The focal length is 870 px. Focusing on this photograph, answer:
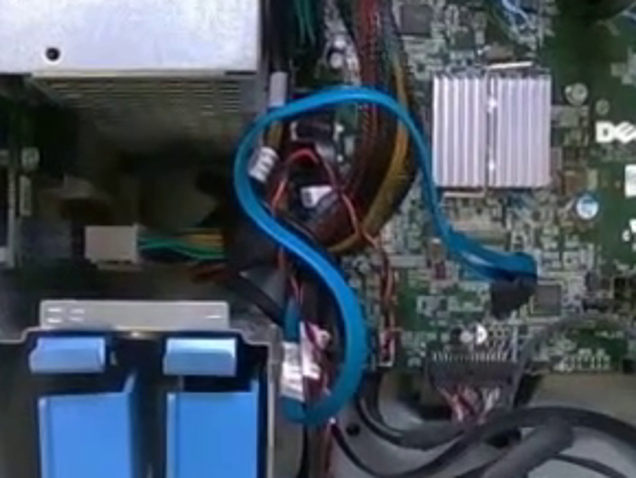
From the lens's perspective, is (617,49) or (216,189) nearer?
(216,189)

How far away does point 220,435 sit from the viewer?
197 millimetres

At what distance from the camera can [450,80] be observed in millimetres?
335

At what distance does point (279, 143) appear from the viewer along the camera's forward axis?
0.295 m

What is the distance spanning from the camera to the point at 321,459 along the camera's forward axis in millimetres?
276

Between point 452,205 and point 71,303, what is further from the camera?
point 452,205

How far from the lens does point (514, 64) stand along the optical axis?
33.7cm

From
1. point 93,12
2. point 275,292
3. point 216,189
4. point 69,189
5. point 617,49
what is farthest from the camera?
point 617,49

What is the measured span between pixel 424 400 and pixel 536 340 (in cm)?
4.8

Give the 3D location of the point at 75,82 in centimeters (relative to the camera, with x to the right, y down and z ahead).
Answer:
(-5.5, -3.6, 19.5)

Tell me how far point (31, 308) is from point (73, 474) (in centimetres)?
4.3

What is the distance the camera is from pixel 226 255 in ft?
0.924

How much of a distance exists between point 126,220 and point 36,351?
11.9 cm

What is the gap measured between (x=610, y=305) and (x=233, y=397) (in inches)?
7.76

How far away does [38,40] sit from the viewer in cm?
18.7

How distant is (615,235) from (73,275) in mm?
213

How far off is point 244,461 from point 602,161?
20.9 centimetres

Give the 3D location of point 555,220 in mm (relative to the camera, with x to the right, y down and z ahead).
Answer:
(89, -6, 343)

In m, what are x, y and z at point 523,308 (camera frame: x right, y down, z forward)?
(0.077, 0.027, 0.341)

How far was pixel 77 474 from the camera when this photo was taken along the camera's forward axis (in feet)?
0.635

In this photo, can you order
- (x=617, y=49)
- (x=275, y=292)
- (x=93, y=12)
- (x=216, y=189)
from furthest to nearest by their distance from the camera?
(x=617, y=49) → (x=216, y=189) → (x=275, y=292) → (x=93, y=12)

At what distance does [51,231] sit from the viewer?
0.211 m

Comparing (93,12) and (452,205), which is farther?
(452,205)
